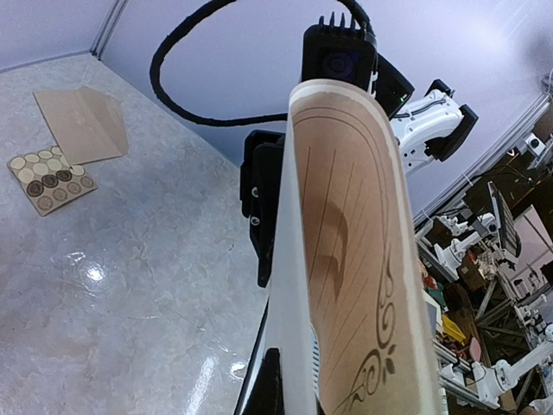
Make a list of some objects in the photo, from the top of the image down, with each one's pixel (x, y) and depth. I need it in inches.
brown paper envelope: [86, 124], 19.0 in
sheet of round stickers: [46, 176], 14.2 in
computer monitor: [509, 241], 24.7 in
yellow plastic object: [451, 328], 93.4 in

